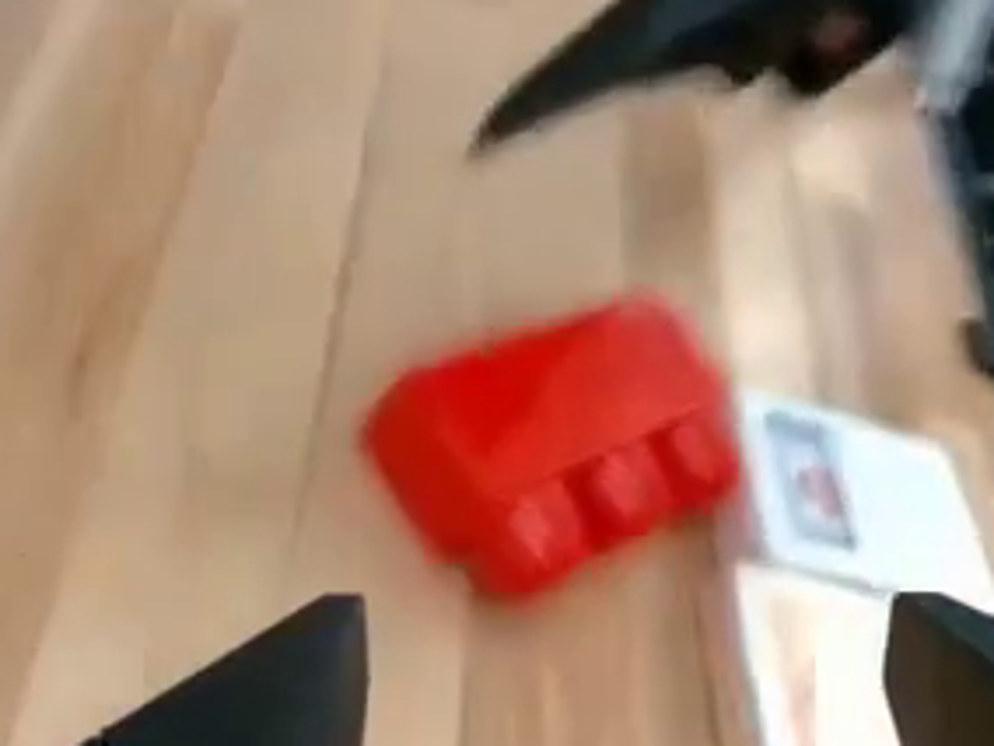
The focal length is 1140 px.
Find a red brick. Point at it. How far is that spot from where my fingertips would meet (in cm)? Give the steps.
Where the fingertips would meet: pixel (648, 647), depth ≈ 11.0 cm
Red brick: pixel (554, 446), depth ≈ 26.7 cm
Ahead = object depth − fingertip depth = 26.7 − 11.0 = 15.7 cm
Right of the fingertips ≈ -0.7 cm
Down from the fingertips ≈ -2.0 cm
Total distance = √(ahead² + right² + down²) = √(15.7² + (-0.7)² + (-2.0)²) = 15.8 cm
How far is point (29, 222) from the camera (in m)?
0.264
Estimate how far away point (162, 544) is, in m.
0.237
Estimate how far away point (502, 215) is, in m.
0.355
